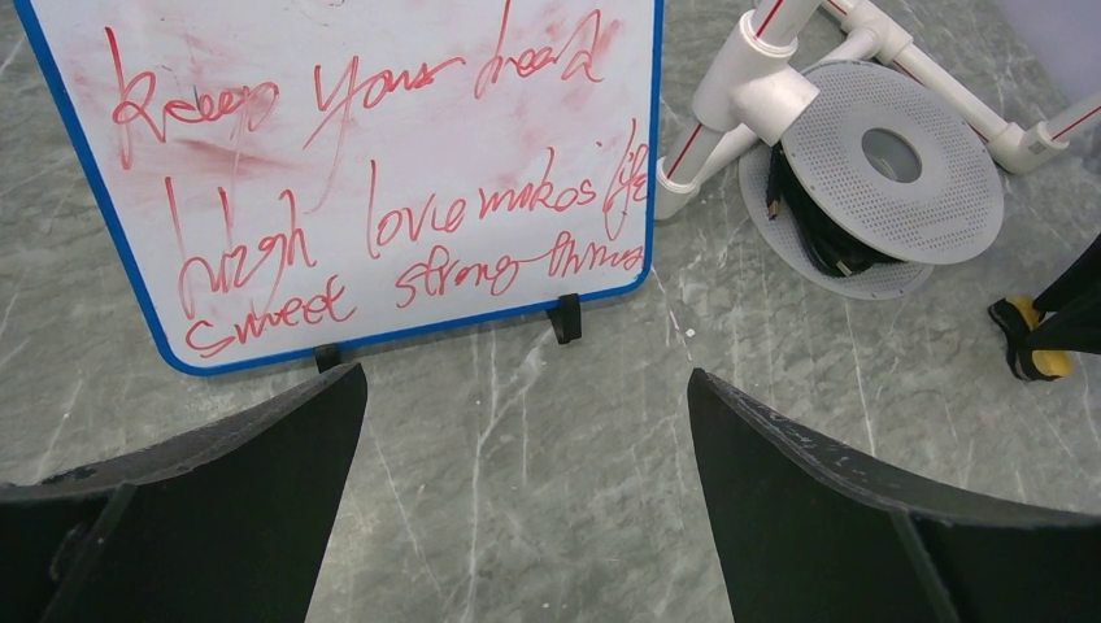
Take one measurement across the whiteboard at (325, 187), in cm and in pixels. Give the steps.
Physical size ≈ 29.9 cm
Edges: (91, 187), (651, 187)
Size in pixels = 651 − 91 = 560 px
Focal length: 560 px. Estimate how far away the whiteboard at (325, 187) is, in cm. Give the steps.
Distance from the camera = focal length × physical size / size in pixels = 560 × 29.9 / 560 = 29.9 cm
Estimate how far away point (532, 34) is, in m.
0.298
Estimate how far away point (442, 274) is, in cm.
33.8
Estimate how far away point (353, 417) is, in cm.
14.3
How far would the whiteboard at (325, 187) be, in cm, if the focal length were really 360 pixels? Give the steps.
Distance from the camera = focal length × physical size / size in pixels = 360 × 29.9 / 560 = 19.2 cm
